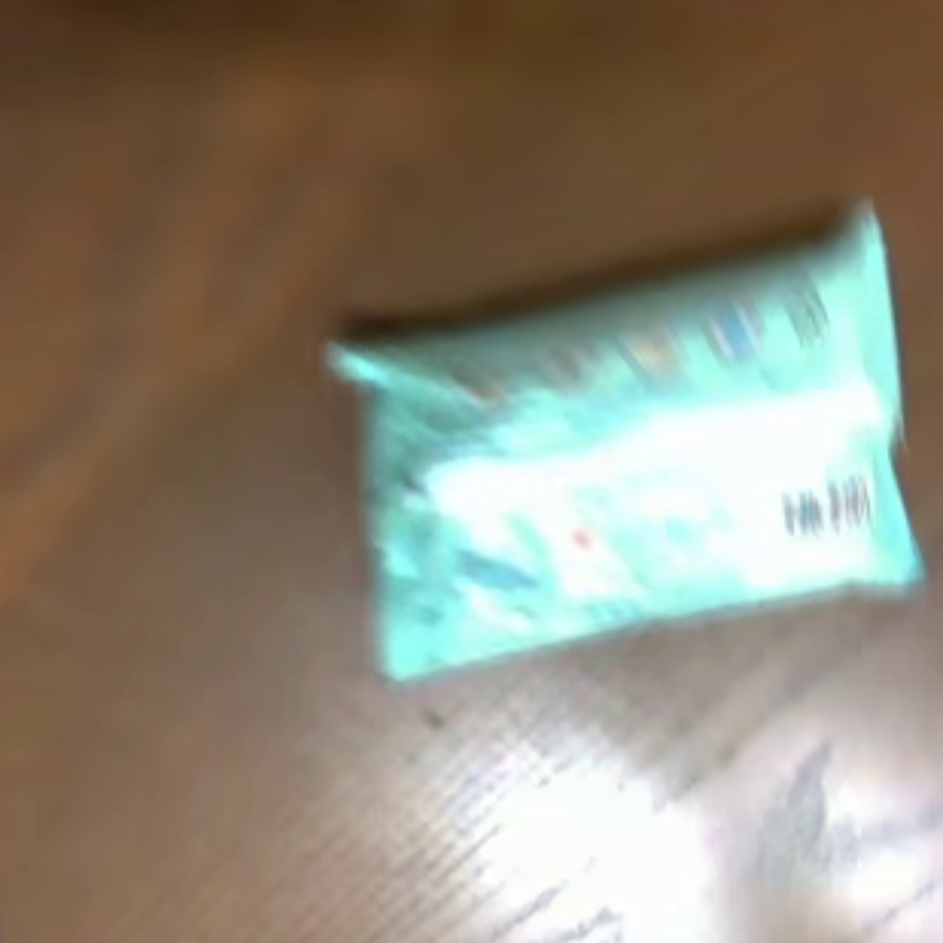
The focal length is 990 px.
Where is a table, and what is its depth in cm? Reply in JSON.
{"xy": [670, 816], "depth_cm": 26.6}
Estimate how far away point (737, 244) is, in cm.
23.3
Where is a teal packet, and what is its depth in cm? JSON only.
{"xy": [631, 457], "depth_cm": 22.5}
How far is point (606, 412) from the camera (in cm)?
22.2
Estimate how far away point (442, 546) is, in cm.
23.7
